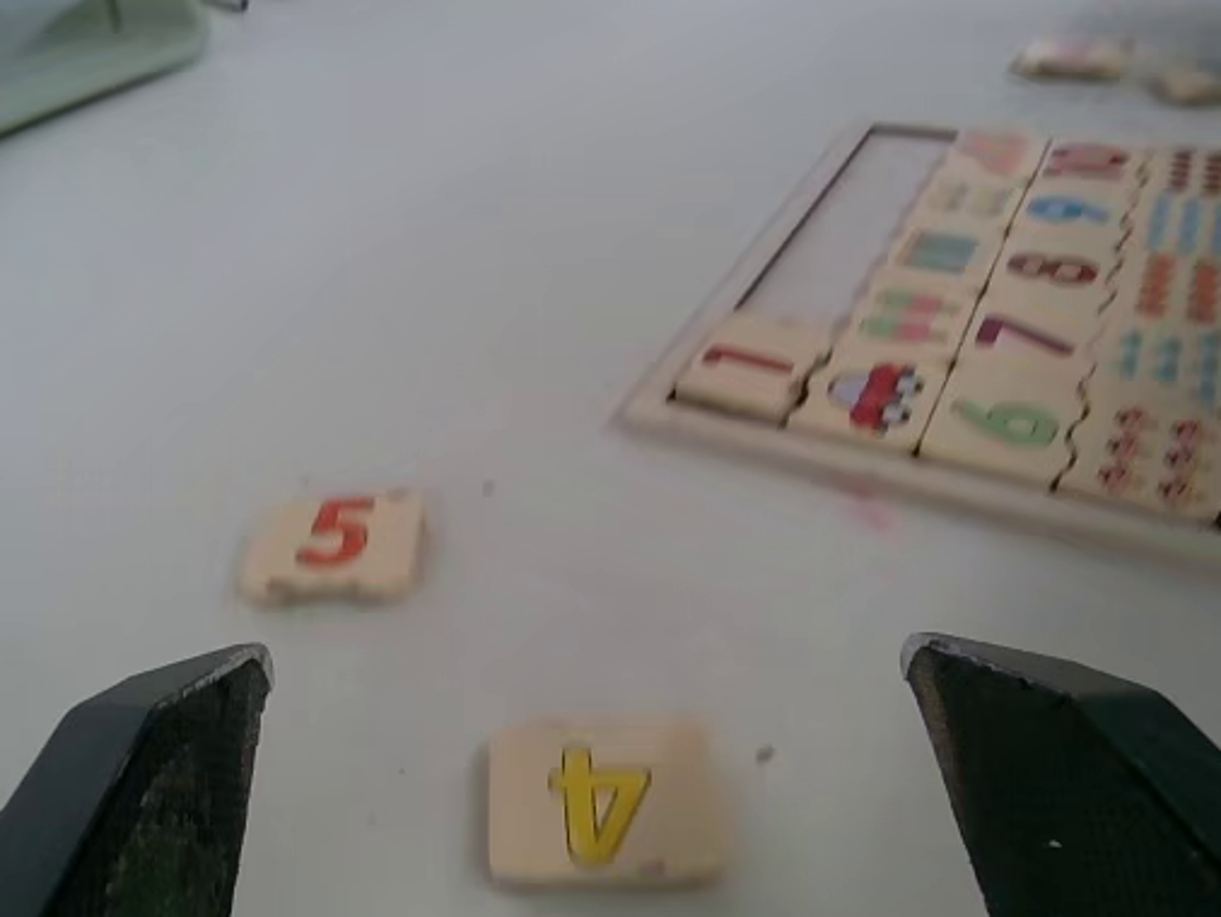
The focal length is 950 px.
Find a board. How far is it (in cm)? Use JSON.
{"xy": [1050, 290], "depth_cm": 23.7}
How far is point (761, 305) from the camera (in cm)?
24.5
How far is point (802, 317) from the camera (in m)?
0.239
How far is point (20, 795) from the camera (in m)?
0.065
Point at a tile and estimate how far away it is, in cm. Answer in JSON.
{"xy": [594, 802], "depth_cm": 14.2}
